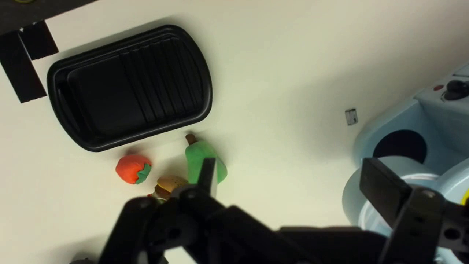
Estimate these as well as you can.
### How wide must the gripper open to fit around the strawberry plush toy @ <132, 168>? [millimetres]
53

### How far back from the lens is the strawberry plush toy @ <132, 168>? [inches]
17.3

